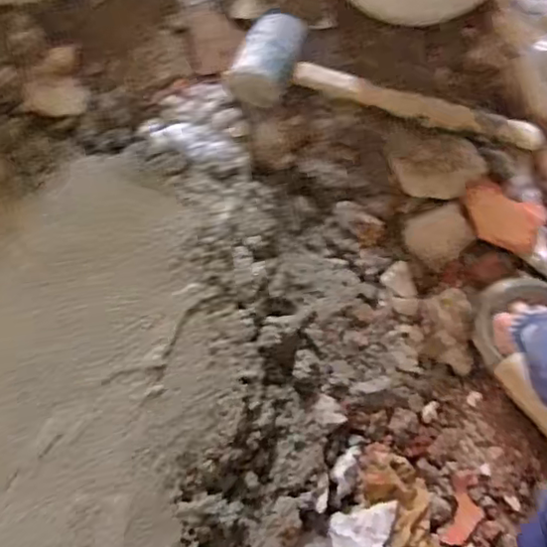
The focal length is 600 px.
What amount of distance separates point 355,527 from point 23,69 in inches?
21.72

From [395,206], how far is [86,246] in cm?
30.9

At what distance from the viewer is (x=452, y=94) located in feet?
2.068

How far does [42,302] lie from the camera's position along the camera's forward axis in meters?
0.552

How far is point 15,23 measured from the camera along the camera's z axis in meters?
0.599

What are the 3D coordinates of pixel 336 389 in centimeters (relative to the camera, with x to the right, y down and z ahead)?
(6.0, 10.6, 60.1)

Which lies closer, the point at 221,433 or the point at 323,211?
the point at 221,433

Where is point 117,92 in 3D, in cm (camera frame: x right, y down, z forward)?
(-16.6, -19.4, 61.6)

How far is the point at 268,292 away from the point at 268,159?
13.5 centimetres

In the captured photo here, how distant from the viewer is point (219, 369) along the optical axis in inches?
21.70

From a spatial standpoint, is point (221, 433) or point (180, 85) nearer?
point (221, 433)

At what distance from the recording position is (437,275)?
612 millimetres

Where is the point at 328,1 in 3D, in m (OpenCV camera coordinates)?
(0.060, -0.296, 0.613)

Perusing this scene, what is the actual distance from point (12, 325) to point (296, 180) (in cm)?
29.6

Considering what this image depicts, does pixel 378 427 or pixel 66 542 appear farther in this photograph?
pixel 378 427

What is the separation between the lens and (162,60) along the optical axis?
0.625 meters

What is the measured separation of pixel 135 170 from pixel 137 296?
118 mm

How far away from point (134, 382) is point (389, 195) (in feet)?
1.008

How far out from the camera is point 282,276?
1.903ft

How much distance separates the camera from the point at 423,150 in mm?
587

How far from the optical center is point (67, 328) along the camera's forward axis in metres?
0.551
